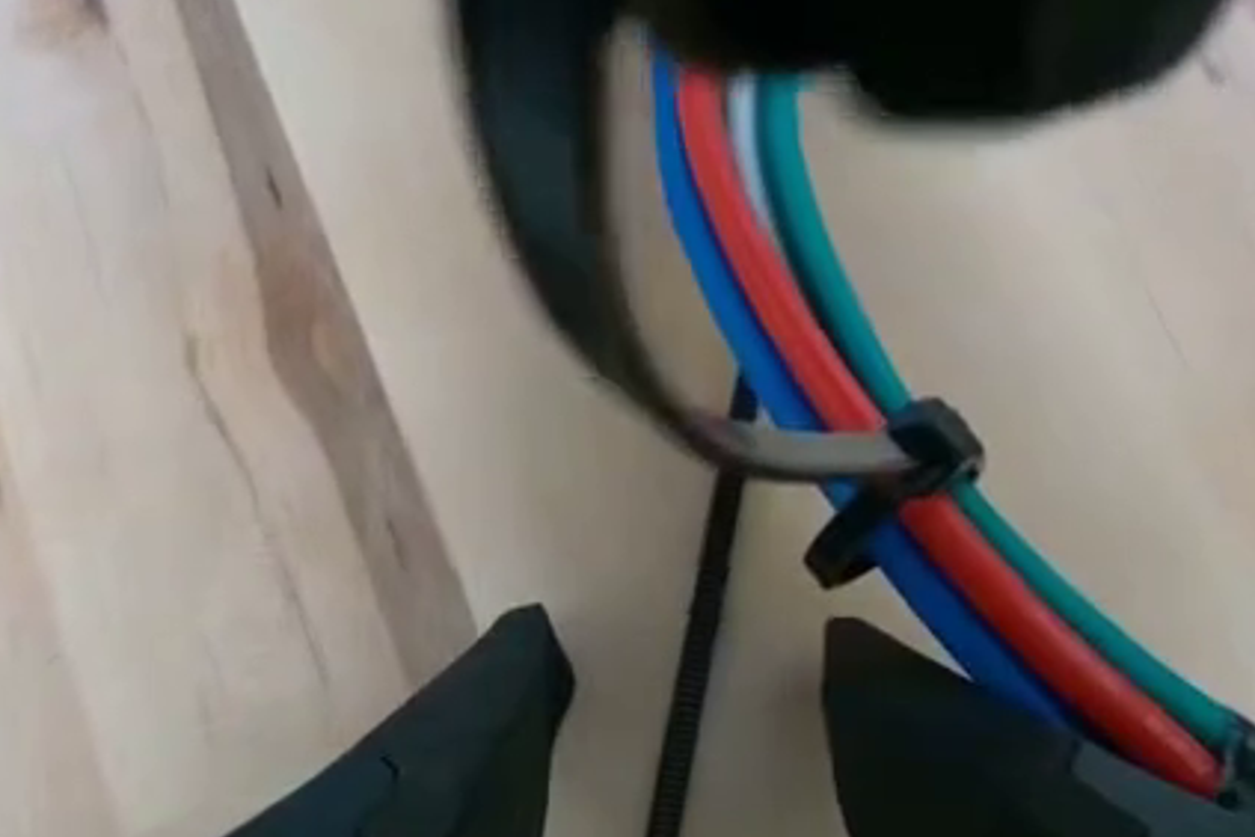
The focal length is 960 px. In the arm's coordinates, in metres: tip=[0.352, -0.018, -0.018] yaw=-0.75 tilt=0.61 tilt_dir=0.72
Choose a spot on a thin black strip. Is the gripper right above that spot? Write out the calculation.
Thin black strip: pixel (680, 752)
Where the gripper would land: (693, 661)
Gap right in the image: about -0.002 m
Gap up in the image: about -0.010 m
Image right, in the arm's axes = (cos(yaw), sin(yaw)) = (cos(-0.75), sin(-0.75)) = (0.732, -0.682)
Image up, in the arm's axes = (-sin(yaw), cos(yaw)) = (0.682, 0.732)
Move = gap right * image right + gap up * image up = -0.002 * (0.732, -0.682) + (-0.010) * (0.682, 0.732) = (-0.008, -0.006) m
Target = tip + move = (0.352, -0.018) + (-0.008, -0.006) = (0.344, -0.024) m
Length of the move = sqrt((-0.008)^2 + (-0.006)^2) = 0.010 m
Lined up (within 0.02 m)? 0.010 < 0.02, so yes
